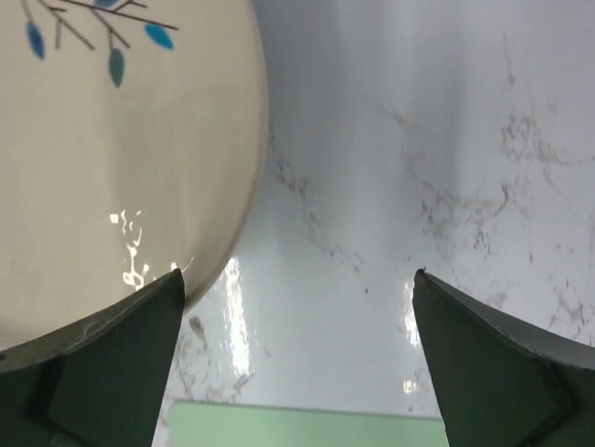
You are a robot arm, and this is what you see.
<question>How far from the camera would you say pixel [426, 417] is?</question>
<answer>8.3 inches</answer>
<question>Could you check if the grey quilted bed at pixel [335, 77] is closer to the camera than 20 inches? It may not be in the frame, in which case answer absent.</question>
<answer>absent</answer>
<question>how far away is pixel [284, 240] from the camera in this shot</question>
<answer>8.0 inches</answer>
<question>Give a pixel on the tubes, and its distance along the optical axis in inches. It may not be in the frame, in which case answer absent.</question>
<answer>absent</answer>
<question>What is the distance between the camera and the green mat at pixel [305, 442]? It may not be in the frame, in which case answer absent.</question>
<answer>8.9 inches</answer>
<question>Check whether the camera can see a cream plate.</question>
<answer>yes</answer>
